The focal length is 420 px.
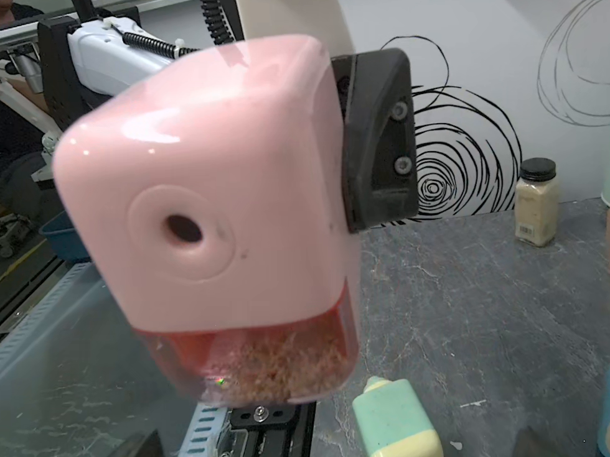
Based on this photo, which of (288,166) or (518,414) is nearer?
(288,166)

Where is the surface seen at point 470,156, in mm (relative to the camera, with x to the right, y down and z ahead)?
(285, -115, 687)

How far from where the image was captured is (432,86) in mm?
643

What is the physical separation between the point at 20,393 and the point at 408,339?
0.496 m

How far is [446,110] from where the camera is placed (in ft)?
2.159

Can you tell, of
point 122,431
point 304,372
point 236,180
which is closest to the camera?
point 236,180

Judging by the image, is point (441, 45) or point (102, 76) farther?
point (441, 45)

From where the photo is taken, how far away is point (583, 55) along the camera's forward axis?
58.7 cm

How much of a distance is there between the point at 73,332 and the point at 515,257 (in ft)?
2.123

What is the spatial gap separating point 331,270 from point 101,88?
1.330ft

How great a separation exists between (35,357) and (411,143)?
0.658 meters

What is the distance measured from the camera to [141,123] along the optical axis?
0.079 metres

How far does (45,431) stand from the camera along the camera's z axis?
50.8cm

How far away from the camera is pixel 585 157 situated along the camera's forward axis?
65.5 cm

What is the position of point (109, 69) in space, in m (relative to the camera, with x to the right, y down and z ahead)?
(-0.174, -0.134, 0.388)

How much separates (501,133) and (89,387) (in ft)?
2.250

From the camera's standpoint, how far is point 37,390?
568mm

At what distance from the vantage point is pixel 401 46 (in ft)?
2.042

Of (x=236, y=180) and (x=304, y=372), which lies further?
(x=304, y=372)

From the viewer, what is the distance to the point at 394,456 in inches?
11.74

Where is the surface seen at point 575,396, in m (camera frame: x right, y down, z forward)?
(0.254, 0.146, 0.375)

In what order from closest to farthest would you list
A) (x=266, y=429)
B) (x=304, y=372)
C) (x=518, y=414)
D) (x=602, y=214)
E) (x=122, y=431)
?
1. (x=304, y=372)
2. (x=518, y=414)
3. (x=266, y=429)
4. (x=122, y=431)
5. (x=602, y=214)

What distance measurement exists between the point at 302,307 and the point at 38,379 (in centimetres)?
62.9
